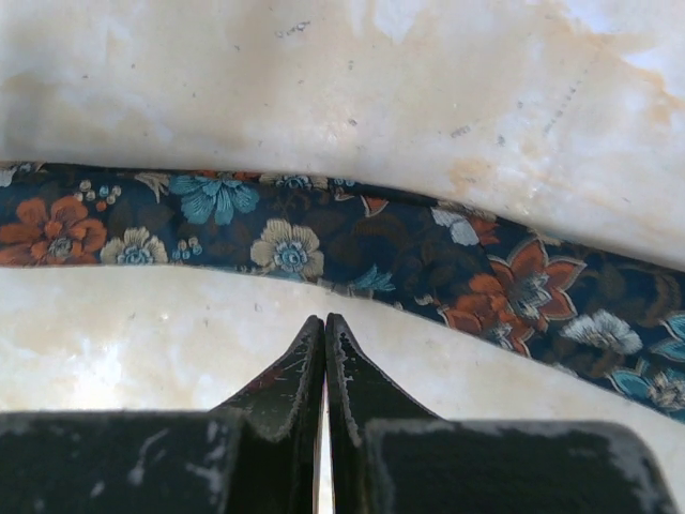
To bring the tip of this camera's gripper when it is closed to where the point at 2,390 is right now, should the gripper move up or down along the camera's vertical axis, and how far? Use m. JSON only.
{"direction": "down", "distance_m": 0.038}

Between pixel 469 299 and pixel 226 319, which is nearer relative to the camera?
pixel 469 299

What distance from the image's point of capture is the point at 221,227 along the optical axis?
5.99 inches

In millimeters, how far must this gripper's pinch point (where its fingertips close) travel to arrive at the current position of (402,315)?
35

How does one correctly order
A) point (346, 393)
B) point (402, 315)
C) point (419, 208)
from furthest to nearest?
1. point (402, 315)
2. point (419, 208)
3. point (346, 393)

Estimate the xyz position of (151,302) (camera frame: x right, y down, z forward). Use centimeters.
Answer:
(-7.5, 1.8, 18.1)

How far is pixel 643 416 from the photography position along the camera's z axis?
17.2cm

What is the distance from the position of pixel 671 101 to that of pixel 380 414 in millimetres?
135

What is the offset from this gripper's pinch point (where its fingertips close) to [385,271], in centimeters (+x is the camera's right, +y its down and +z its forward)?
(1.9, -1.7, 0.3)

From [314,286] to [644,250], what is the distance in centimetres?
11.3

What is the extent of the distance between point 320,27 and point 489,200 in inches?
3.06

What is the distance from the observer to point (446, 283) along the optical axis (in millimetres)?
151

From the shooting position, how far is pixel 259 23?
0.479 ft

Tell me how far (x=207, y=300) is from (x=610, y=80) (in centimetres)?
15.5

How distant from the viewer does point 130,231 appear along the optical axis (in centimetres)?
15.0

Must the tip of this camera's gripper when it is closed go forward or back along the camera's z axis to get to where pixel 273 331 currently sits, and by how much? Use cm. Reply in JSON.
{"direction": "forward", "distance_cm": 3.0}

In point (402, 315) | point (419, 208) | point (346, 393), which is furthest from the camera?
point (402, 315)

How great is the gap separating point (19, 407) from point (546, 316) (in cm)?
22.4

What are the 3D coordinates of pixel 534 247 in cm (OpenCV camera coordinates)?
(6.0, -0.3, 14.4)

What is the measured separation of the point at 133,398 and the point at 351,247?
0.122m

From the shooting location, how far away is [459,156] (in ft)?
0.498

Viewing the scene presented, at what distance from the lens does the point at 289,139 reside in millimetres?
156

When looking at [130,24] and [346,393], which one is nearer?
[346,393]

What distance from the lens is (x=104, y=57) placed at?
0.508 ft

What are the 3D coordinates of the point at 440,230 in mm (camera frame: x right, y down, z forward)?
(31, -8, 145)

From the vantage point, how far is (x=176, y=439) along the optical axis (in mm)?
32

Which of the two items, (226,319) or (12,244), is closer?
(12,244)
